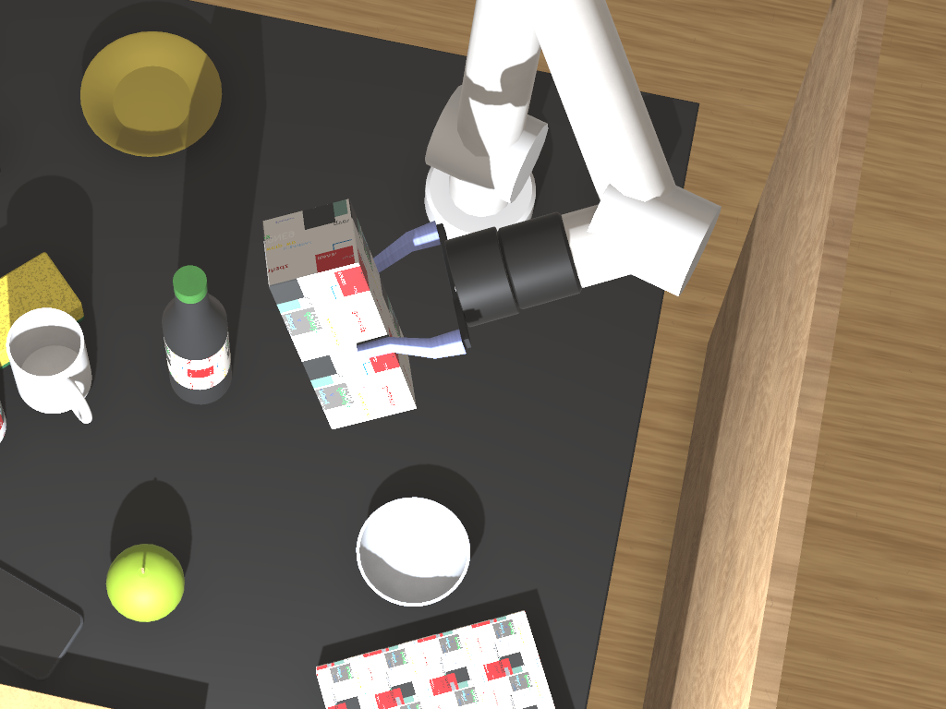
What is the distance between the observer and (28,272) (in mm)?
2542

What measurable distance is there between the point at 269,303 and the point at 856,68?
0.700 metres

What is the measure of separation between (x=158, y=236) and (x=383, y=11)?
90.7cm

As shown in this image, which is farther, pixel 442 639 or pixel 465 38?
pixel 465 38

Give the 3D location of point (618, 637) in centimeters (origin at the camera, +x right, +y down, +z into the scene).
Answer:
(17.3, 33.6, 313.0)

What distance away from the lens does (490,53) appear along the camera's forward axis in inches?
91.44

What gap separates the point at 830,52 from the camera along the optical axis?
7.791ft

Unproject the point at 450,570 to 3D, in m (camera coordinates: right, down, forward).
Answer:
(-0.021, 0.204, 2.483)

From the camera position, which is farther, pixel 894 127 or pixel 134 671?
pixel 894 127

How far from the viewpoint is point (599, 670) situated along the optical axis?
311.3 centimetres

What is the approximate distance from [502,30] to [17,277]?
22.39 inches

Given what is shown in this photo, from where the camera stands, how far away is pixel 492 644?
96.25 inches

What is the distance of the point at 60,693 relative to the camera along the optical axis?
2428 mm

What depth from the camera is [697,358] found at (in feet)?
10.723

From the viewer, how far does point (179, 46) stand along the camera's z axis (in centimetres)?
266.5

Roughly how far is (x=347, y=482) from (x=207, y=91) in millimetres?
434

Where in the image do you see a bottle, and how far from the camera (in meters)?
(196, 340), 2.402 meters

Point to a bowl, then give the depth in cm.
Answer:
[413, 551], 249.3 cm

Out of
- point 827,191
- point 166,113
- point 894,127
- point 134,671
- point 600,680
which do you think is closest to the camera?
point 827,191
